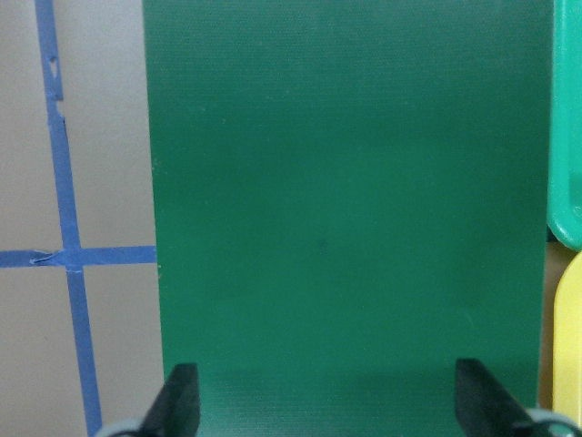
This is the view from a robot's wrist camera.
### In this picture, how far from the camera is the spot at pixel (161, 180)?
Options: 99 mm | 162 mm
162 mm

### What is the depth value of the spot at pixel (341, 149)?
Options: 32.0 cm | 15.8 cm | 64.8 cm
15.8 cm

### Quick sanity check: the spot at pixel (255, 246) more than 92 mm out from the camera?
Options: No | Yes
Yes

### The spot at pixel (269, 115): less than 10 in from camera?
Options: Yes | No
Yes

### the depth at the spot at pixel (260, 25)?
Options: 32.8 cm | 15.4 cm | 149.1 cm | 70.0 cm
15.4 cm

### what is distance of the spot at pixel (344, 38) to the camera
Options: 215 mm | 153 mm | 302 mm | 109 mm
153 mm

